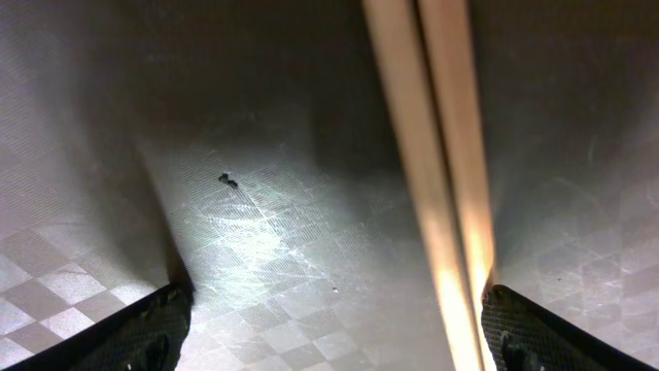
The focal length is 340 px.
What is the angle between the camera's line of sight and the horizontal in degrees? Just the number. 59
